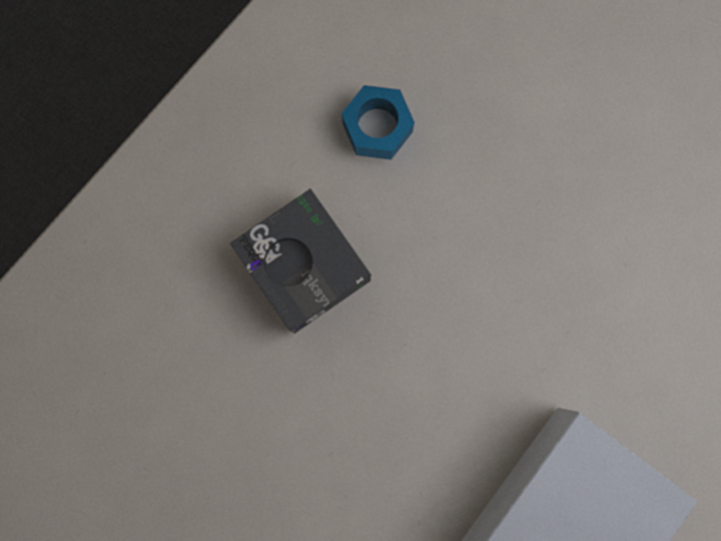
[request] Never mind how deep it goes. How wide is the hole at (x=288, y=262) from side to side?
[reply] 28 mm.
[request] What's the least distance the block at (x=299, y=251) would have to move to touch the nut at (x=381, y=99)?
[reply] 38 mm.
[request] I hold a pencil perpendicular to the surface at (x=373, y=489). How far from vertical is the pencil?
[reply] 0°.
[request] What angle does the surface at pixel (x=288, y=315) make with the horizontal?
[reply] 0°.
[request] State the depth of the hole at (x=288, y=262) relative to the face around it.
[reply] 8 mm.
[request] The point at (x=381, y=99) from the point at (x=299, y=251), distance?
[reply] 106 mm.
